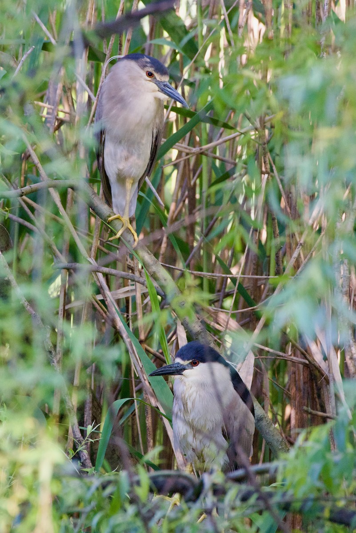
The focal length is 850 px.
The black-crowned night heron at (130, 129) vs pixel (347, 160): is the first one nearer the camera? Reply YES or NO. NO
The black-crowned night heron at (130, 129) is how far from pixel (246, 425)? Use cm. 67.6 cm
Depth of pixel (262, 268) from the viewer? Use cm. 172.2 cm
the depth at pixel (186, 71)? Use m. 1.724 m
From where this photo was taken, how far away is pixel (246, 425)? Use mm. 1591 mm
